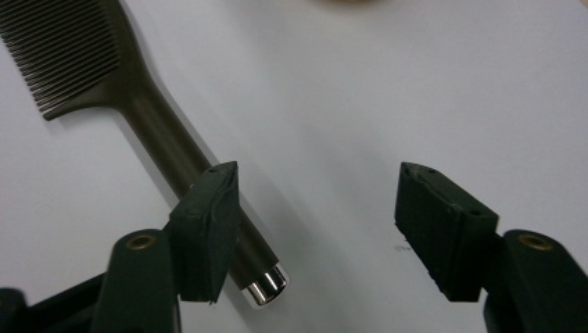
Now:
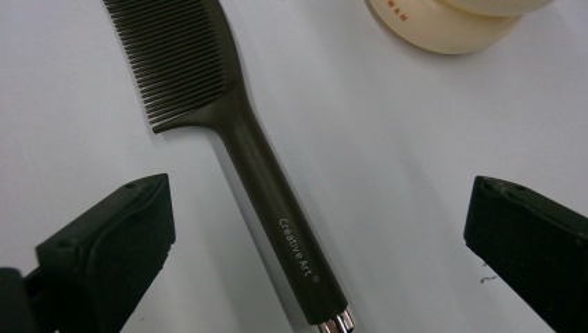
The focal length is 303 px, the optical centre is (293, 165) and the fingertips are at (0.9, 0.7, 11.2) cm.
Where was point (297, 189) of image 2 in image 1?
[217, 156]
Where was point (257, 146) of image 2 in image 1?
[159, 114]
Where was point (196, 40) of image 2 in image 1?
[81, 19]
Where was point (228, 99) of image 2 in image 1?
[122, 72]
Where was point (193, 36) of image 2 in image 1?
[78, 15]
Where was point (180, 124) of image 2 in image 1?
[75, 107]
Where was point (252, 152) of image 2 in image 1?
[154, 121]
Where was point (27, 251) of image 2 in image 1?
out of view
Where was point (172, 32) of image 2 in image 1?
[53, 14]
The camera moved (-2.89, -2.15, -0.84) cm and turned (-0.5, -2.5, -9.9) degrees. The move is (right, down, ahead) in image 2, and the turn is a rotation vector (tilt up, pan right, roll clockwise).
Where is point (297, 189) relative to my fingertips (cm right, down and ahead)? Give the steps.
Same point in image 1: (217, 156)
Lens distortion: small
Corrected for the turn = (217, 156) rotated by (0.5, 2.5, 9.9) degrees = (234, 142)
Shift in x = 234 - 297 = -63 px
Pixels from centre = 234 - 293 = -59 px
Depth = (focal length * move right - pixels from centre * move ahead) / shift = (303 * (-2.89) - (-59) * (-0.84)) / (-63) = (-875.67 - 49.56) / (-63) = -925.23 / (-63) = 14.7 cm
Right of the camera = (x - centre x) * depth / focal length = (297 - 293) * 14.7 / 303 = 0.2 cm
Down from the camera = (y - centre y) * depth / focal length = (189 - 165) * 14.7 / 303 = 1.2 cm
Offset = (right, down, depth) - fingertips = (0.2, 1.2, 14.7) - (0.9, 0.7, 11.2) = (-0.7, 0.5, 3.5) cm
If I closed now, would that point be between the fingertips? no
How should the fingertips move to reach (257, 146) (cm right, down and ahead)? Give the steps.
Same point in image 1: (159, 114)
Lens distortion: small
Corrected for the turn = (159, 114) rotated by (0.5, 2.5, 9.9) degrees = (185, 91)
Shift in x = 185 - 257 = -72 px
Pixels from centre = 185 - 293 = -108 px
Depth = (focal length * move right - pixels from centre * move ahead) / shift = (303 * (-2.89) - (-108) * (-0.84)) / (-72) = (-875.67 - 90.72) / (-72) = -966.39 / (-72) = 13.4 cm
Right of the camera = (x - centre x) * depth / focal length = (257 - 293) * 13.4 / 303 = -1.6 cm
Down from the camera = (y - centre y) * depth / focal length = (146 - 165) * 13.4 / 303 = -0.8 cm
Offset = (right, down, depth) - fingertips = (-1.6, -0.8, 13.4) - (0.9, 0.7, 11.2) = (-2.5, -1.5, 2.2) cm
If I closed now, would that point be between the fingertips? no
